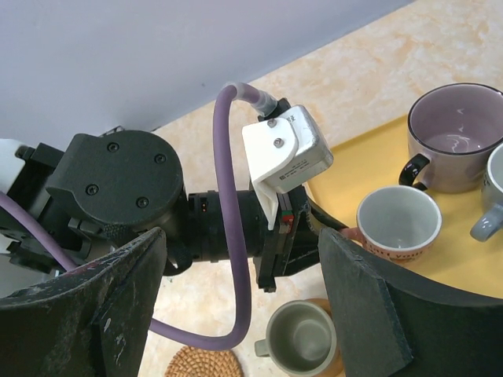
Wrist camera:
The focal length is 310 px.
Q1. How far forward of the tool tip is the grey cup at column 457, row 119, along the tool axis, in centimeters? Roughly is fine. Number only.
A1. 20

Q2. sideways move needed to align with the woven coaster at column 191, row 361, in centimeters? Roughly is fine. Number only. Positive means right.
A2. -7

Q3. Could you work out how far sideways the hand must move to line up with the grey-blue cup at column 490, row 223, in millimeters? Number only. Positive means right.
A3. +207

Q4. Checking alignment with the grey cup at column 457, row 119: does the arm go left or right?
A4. right

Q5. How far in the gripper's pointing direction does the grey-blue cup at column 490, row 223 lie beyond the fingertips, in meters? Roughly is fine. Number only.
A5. 0.06

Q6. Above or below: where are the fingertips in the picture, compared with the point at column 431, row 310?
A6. above

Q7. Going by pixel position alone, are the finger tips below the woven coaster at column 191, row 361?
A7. no

